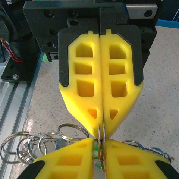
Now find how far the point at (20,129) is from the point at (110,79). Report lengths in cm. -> 27.3 centimetres
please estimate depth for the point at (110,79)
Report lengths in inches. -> 3.4 inches
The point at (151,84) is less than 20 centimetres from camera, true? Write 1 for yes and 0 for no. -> 0
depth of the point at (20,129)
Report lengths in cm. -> 29.7 centimetres
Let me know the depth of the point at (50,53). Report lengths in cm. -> 14.0 centimetres
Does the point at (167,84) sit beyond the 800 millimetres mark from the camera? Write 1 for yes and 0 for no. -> 0
